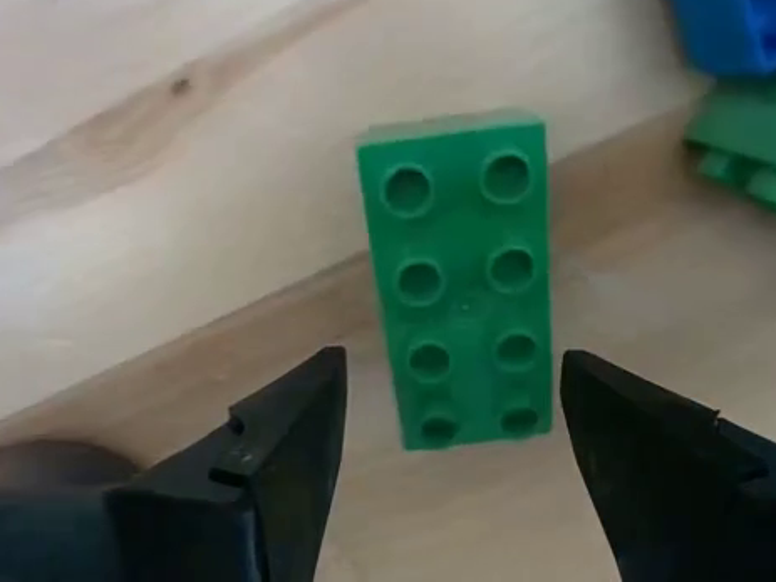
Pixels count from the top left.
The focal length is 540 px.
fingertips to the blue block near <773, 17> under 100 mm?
yep

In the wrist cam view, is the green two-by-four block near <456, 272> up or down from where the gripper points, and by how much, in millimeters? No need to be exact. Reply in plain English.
According to the wrist camera, the green two-by-four block near <456, 272> sits relative to the claw's center line at 24 mm up.

